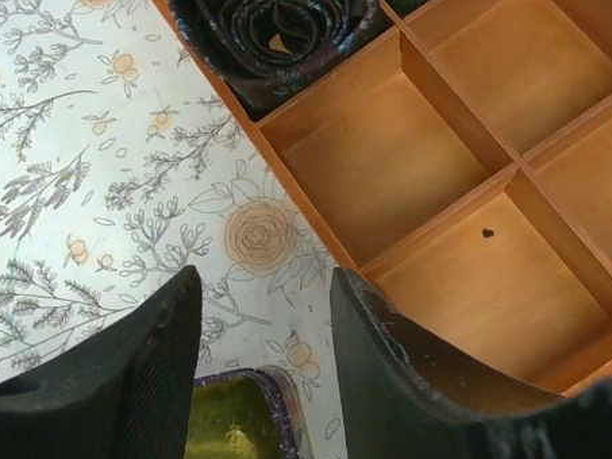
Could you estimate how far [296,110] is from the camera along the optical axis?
28.1cm

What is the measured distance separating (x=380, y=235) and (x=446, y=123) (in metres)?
0.07

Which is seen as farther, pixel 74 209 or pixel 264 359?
pixel 74 209

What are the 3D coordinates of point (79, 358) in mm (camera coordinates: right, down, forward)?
(-34, 19, 86)

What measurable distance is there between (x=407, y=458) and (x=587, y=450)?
0.111 ft

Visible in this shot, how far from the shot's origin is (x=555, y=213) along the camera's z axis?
25.1cm

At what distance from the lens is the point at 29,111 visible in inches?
13.86

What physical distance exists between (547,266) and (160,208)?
0.20 metres

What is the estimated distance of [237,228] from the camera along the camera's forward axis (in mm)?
317

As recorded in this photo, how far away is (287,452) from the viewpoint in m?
0.24

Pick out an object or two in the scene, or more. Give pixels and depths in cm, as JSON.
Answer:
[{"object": "orange wooden compartment tray", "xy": [381, 143], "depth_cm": 30.9}]

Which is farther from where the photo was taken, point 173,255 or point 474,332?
point 173,255

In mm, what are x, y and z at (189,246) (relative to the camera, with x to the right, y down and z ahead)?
(-65, 9, 320)

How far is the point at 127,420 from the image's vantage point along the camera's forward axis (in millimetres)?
70

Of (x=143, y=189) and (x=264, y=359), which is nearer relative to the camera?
(x=264, y=359)

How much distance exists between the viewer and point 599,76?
29.8 cm

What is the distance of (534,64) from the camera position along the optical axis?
11.98 inches

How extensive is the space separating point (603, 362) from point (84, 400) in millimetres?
232
